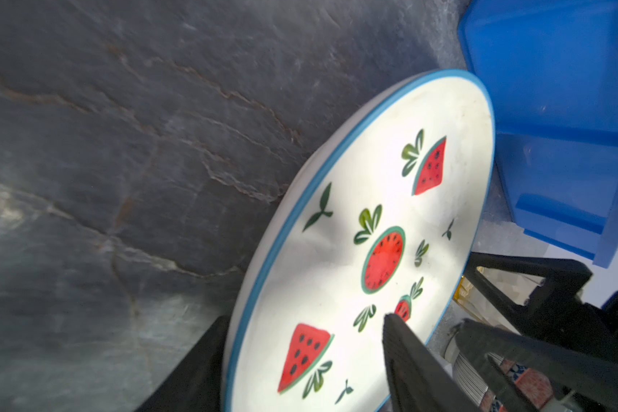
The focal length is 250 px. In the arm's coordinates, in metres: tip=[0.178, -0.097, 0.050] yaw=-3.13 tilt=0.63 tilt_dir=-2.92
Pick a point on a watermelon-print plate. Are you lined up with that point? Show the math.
Watermelon-print plate: at (363, 250)
Going straight down, the gripper lands at: (289, 316)
Offset right in the picture ~ 0.051 m
Offset up in the picture ~ 0.008 m
Picture right, in the arm's axes = (cos(yaw), sin(yaw)) = (cos(-3.13), sin(-3.13)) = (-1.000, -0.012)
Picture up, in the arm's axes = (-sin(yaw), cos(yaw)) = (0.012, -1.000)
Move = offset right * picture right + offset up * picture up = 0.051 * (-1.000, -0.012) + 0.008 * (0.012, -1.000) = (-0.051, -0.009) m
Target = tip + move = (0.178, -0.097) + (-0.051, -0.009) = (0.127, -0.106) m
Length of the move = sqrt((-0.051)**2 + (-0.009)**2) = 0.052 m
Lined up (within 0.02 m)? 0.052 >= 0.02, so no
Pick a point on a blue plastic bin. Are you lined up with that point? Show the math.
Blue plastic bin: at (554, 37)
Going straight down, the gripper lands at: (289, 316)
Offset right in the picture ~ 0.153 m
Offset up in the picture ~ 0.108 m
Picture right, in the arm's axes = (cos(yaw), sin(yaw)) = (cos(-3.13), sin(-3.13)) = (-1.000, -0.012)
Picture up, in the arm's axes = (-sin(yaw), cos(yaw)) = (0.012, -1.000)
Move = offset right * picture right + offset up * picture up = 0.153 * (-1.000, -0.012) + 0.108 * (0.012, -1.000) = (-0.152, -0.110) m
Target = tip + move = (0.178, -0.097) + (-0.152, -0.110) = (0.026, -0.207) m
Length of the move = sqrt((-0.152)**2 + (-0.110)**2) = 0.188 m
Lined up (within 0.02 m)? 0.188 >= 0.02, so no
